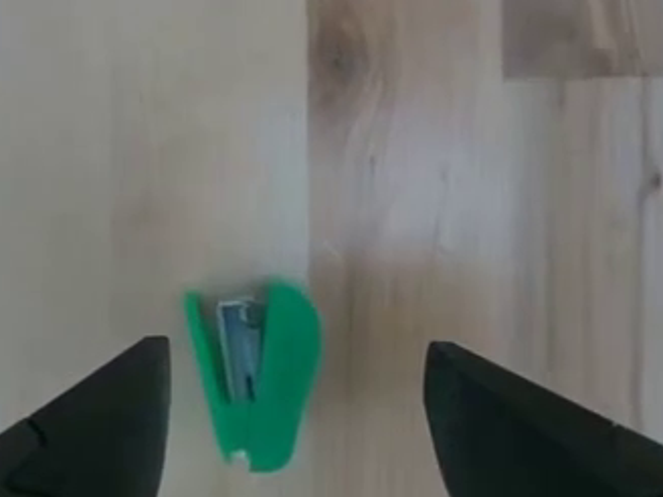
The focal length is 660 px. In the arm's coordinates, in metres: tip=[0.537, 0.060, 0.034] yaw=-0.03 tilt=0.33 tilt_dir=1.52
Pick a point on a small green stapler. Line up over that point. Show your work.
Small green stapler: at (255, 372)
Where the gripper would land: (286, 340)
Offset right in the picture ≈ -0.007 m
Offset up in the picture ≈ -0.007 m
Picture right, in the arm's axes = (cos(yaw), sin(yaw)) = (cos(-0.03), sin(-0.03)) = (1.000, -0.030)
Picture up, in the arm's axes = (-sin(yaw), cos(yaw)) = (0.030, 1.000)
Move = offset right * picture right + offset up * picture up = -0.007 * (1.000, -0.030) + (-0.007) * (0.030, 1.000) = (-0.007, -0.007) m
Goal = tip + move = (0.537, 0.060) + (-0.007, -0.007) = (0.530, 0.053) m
Distance to move = sqrt((-0.007)^2 + (-0.007)^2) = 0.010 m
Lined up to begin with (within 0.02 m)? 0.010 < 0.02, so yes
